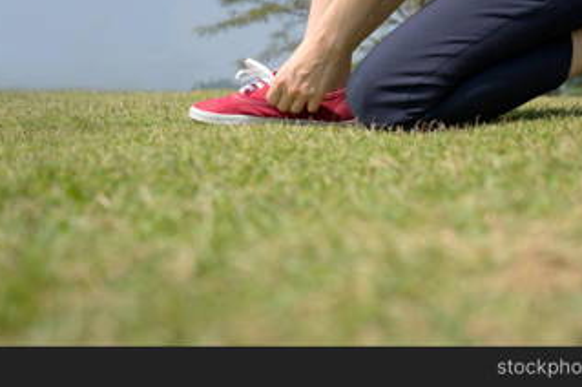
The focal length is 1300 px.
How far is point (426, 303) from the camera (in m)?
0.980
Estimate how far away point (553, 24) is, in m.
1.674
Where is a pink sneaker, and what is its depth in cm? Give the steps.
Position in the image: (261, 108)
Edges: (192, 106), (349, 108)
Size in the image = √((349 - 192)² + (108 - 106)²) = 157 px
Physical size ≈ 21.6 cm
Depth = focal length · physical size / size in the image = 1300 · 21.6 / 157 = 178.9 cm
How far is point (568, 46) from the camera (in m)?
1.719
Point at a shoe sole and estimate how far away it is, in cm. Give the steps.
Position in the image: (256, 119)
Edges: (188, 115), (354, 123)
Size in the image = √((354 - 188)² + (123 - 115)²) = 166 px
Physical size ≈ 23.4 cm
Depth = focal length · physical size / size in the image = 1300 · 23.4 / 166 = 183.3 cm
